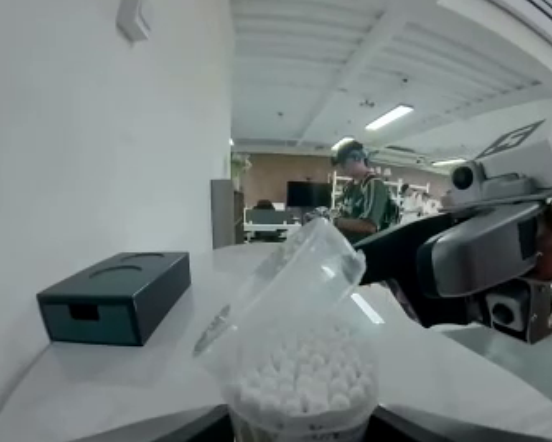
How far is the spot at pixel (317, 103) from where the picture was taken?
367.1 centimeters
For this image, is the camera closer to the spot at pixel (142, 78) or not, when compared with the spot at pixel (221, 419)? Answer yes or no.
no
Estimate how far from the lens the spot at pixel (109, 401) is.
17.0 centimeters
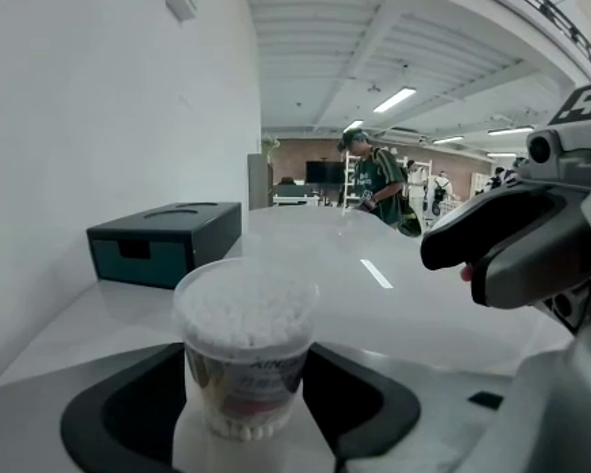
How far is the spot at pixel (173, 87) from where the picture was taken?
34.2 centimeters
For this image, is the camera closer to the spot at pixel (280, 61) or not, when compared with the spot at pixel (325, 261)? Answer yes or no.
no
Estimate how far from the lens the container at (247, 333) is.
5.6 centimeters
